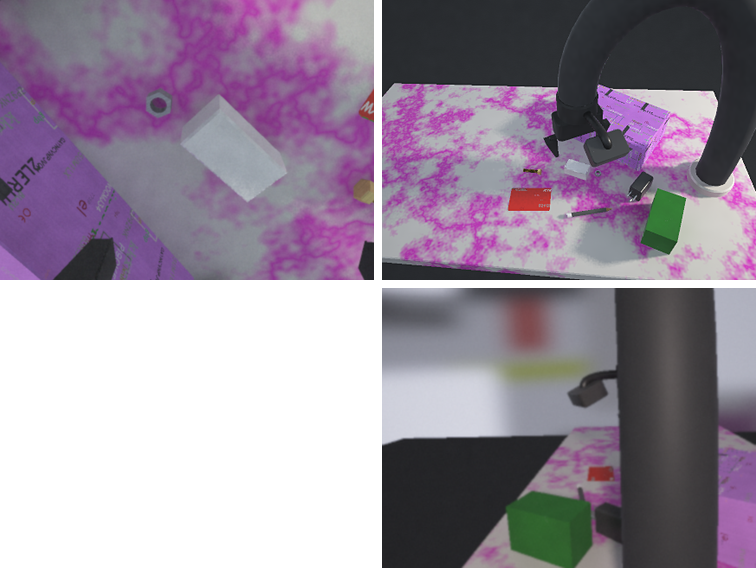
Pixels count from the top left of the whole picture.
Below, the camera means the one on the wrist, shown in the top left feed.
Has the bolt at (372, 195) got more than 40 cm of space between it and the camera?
no
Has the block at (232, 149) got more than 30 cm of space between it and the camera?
no
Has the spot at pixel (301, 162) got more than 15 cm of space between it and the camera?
yes
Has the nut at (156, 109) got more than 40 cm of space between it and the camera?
no
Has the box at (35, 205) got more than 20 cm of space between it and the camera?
no
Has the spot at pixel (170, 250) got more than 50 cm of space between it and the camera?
no
